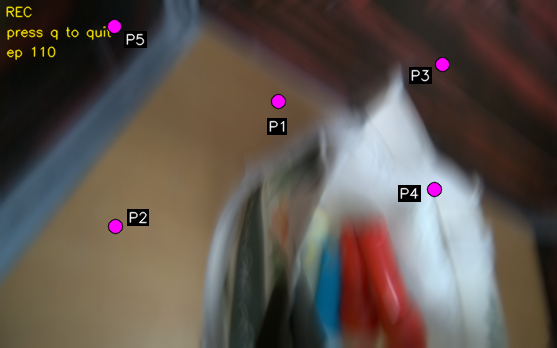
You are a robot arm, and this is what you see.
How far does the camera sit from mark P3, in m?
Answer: 0.347m
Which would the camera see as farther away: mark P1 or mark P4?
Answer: Mark P1
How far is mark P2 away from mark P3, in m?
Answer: 0.574m
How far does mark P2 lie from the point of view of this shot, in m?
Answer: 0.262m
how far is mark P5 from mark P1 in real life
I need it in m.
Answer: 0.290m
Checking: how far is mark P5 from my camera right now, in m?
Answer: 0.304m
